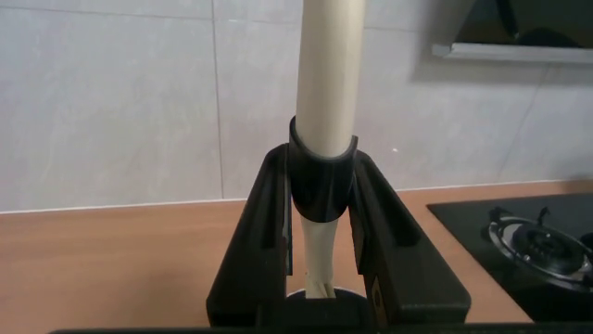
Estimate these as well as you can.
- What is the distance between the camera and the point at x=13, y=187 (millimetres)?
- About 639 mm.
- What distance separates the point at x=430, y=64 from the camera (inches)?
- About 27.5 in.
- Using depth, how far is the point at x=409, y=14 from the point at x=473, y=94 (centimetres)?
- About 29.0 cm.
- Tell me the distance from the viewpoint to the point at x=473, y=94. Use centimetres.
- About 76.8 cm.
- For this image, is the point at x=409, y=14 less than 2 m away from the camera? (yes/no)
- Yes.
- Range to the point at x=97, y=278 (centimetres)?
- About 49.0 cm.
